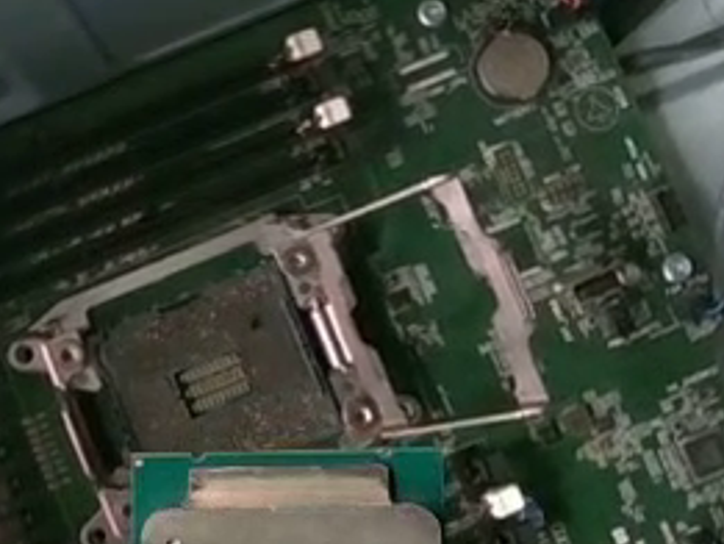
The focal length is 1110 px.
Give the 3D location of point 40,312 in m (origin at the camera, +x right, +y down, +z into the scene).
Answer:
(-0.092, 0.012, 0.310)

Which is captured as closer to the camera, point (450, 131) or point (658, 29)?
point (450, 131)

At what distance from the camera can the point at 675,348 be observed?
12.94 inches

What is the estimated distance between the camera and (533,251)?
324 mm

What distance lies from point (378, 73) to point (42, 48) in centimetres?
10.6

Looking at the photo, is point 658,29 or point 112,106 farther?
point 658,29

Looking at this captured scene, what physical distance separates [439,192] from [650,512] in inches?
4.24

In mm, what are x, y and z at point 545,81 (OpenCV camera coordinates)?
(52, -54, 319)

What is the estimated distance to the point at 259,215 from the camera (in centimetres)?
31.5

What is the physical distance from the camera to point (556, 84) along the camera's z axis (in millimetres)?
325

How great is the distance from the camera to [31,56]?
0.26 m

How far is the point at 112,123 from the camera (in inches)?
12.21

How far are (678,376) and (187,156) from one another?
15.3cm

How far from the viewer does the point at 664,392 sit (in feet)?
1.08

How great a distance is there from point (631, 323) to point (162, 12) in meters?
0.15

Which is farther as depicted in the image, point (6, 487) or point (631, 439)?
point (631, 439)

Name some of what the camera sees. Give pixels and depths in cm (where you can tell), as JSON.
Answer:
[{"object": "bare square socket", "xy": [214, 381], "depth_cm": 31.2}, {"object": "cpu cover", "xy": [503, 295]}]

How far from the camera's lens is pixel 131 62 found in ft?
0.98
